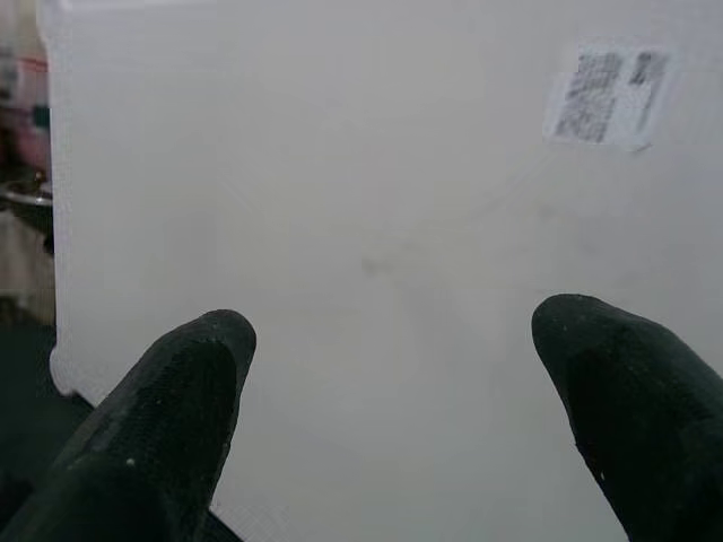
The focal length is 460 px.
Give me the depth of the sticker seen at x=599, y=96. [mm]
254 mm.
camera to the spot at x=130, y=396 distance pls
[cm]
6.7 cm.
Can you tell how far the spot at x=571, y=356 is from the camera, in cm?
8.6 cm.
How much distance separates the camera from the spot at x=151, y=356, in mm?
77 mm.
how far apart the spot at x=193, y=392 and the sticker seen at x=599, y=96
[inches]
10.5 in.
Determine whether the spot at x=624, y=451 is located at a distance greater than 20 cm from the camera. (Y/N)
N.
